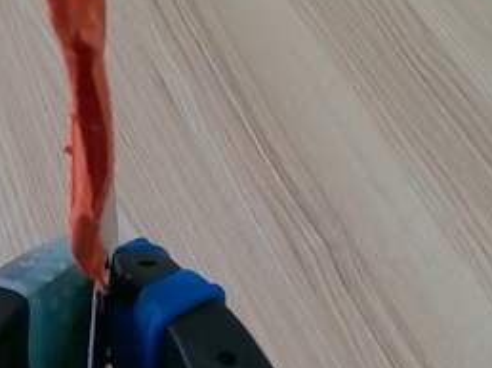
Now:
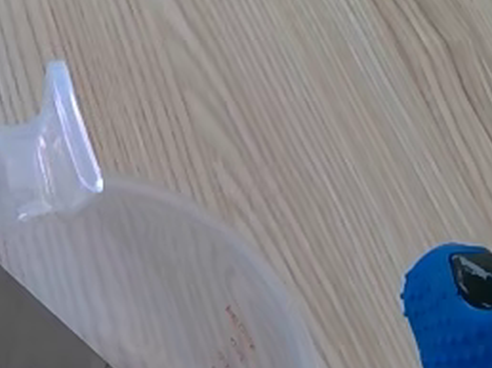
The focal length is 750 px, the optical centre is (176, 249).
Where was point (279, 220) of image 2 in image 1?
out of view
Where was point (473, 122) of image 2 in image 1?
[347, 299]
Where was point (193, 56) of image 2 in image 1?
hidden
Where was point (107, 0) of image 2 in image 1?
hidden
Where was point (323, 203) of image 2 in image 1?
hidden
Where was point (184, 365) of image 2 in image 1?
out of view
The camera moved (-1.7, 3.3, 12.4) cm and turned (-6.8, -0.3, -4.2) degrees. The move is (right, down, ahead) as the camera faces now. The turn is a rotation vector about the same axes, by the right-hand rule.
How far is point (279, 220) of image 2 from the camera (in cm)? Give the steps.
Match in image 1: out of view, so can't triangulate
Estimated depth ≈ 25.4 cm
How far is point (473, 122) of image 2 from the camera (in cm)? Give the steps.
Match in image 1: (347, 299)
Lens distortion: small
Without the rotation = (347, 299) rotated by (6.8, 0.3, 4.2) degrees = (350, 222)
Disparity in x = 350 - 473 = -123 px
Pixels from centre = 350 - 176 = 174 px
Depth = (focal length · move right - pixels from centre · move ahead) / disparity = (750 · (-1.7) - 174 · 12.4) / (-123) = (-1275 - 2157.6) / (-123) = -3432.6 / (-123) = 27.9 cm
